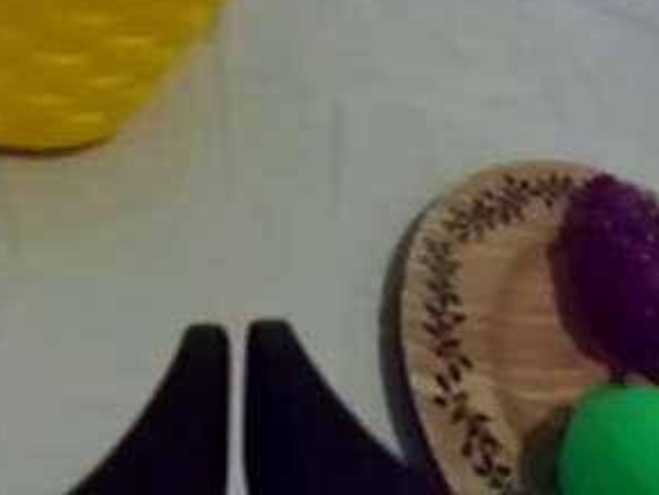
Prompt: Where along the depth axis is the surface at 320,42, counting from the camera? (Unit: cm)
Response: 53.4 cm.

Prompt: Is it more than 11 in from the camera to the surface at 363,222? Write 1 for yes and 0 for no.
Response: 1

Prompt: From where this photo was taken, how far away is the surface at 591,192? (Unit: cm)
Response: 47.8 cm.

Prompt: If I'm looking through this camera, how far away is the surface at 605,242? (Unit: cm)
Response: 44.3 cm.

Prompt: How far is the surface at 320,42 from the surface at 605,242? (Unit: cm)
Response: 21.4 cm.

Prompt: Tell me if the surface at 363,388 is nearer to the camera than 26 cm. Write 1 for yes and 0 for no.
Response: 0

